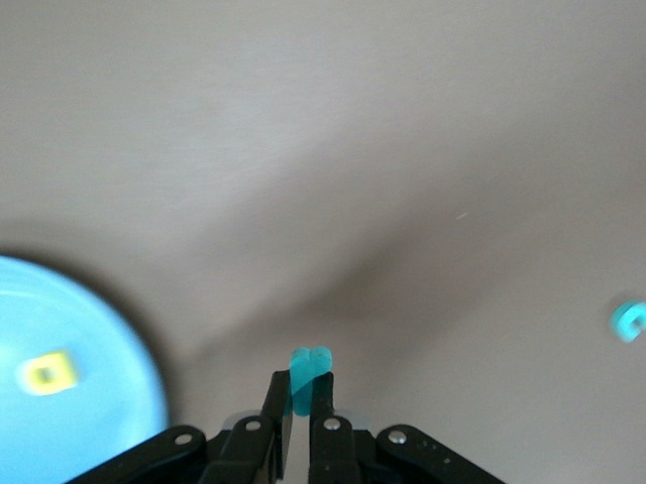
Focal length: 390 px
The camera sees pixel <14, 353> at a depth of 23.8 cm.
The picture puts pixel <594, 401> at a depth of 28.3 cm.
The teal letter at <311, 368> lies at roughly 15.2 cm from the camera.
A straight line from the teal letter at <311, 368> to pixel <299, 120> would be 14.6 cm long.
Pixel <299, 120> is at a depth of 23.1 cm.
